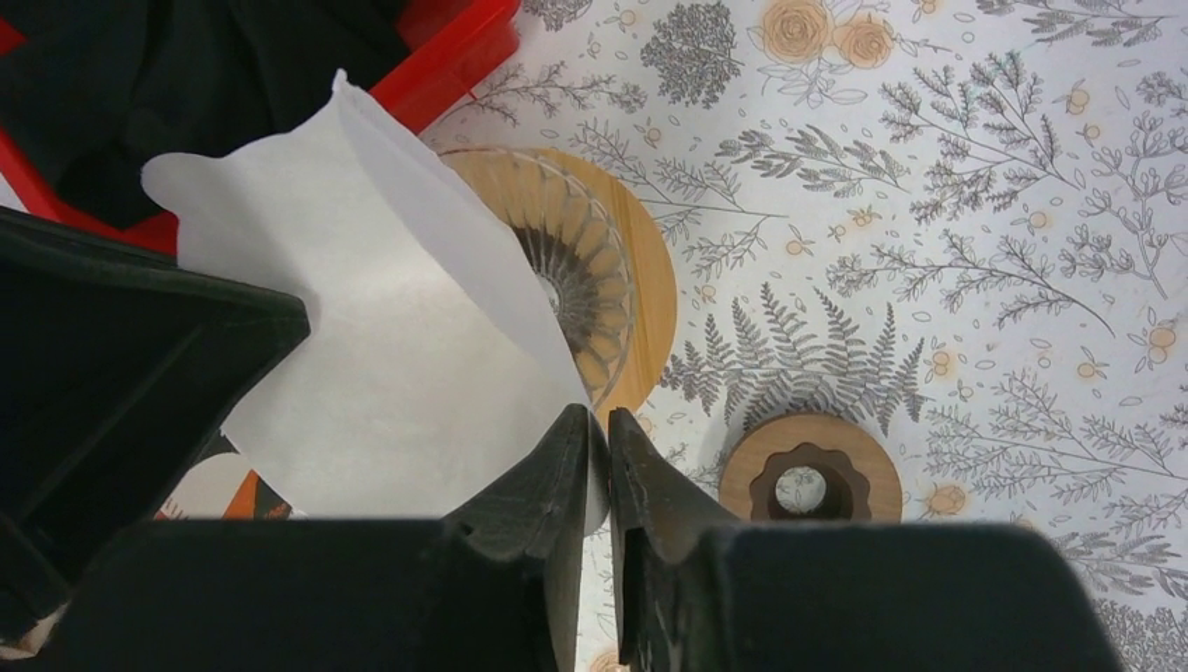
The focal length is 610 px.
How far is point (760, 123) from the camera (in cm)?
35.6
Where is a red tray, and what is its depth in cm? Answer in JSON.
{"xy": [460, 35], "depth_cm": 29.6}
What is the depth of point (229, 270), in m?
0.143
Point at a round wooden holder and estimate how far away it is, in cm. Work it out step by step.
Location: (810, 440)
Edges: (725, 466), (894, 468)
Apparent span = sqrt((894 - 725)^2 + (468 - 466)^2) = 169 px
Actual span: about 9.2 cm
Distance = focal length * actual span / apparent span = 610 * 9.2 / 169 = 33.2 cm
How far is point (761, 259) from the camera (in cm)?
36.0
